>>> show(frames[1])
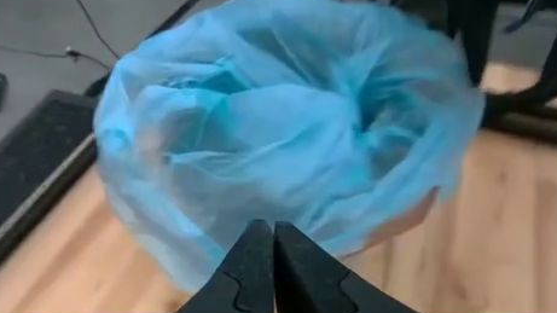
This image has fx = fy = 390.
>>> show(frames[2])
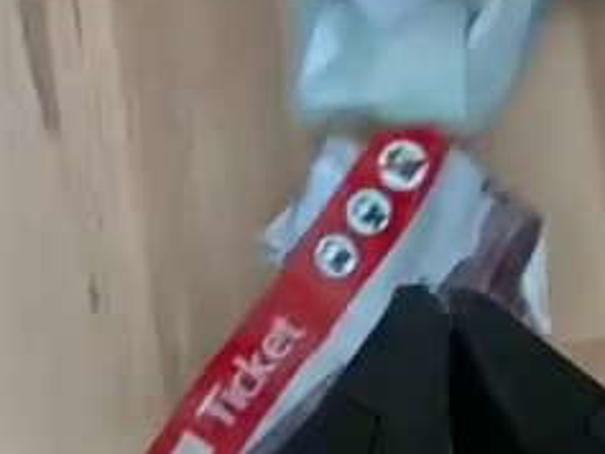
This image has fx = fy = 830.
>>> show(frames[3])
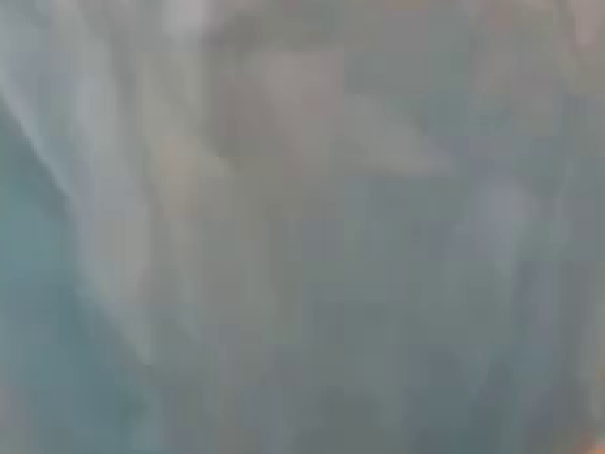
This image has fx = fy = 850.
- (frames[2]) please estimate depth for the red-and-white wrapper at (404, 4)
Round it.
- 12 cm
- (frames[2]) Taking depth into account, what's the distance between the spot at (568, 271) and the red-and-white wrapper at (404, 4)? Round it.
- 6 cm
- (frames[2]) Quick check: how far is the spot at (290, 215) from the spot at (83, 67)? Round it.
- 5 cm
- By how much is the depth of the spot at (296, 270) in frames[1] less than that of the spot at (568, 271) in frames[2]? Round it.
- 8 cm
